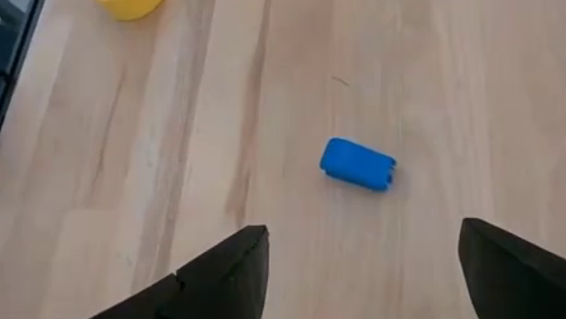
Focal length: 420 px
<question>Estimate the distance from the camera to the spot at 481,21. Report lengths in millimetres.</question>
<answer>238 mm</answer>
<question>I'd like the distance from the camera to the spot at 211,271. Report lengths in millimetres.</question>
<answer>75 mm</answer>
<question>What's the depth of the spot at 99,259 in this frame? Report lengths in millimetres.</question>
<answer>279 mm</answer>
